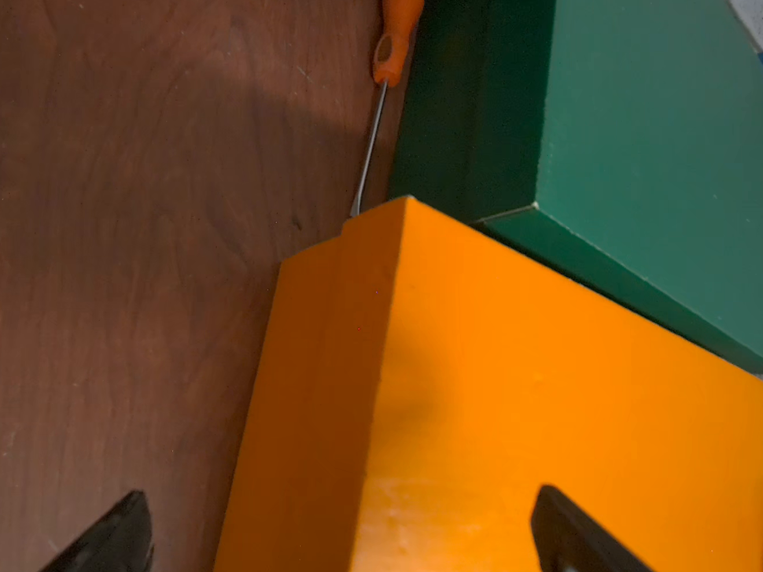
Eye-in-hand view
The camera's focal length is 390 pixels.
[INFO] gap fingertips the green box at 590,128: 178 millimeters
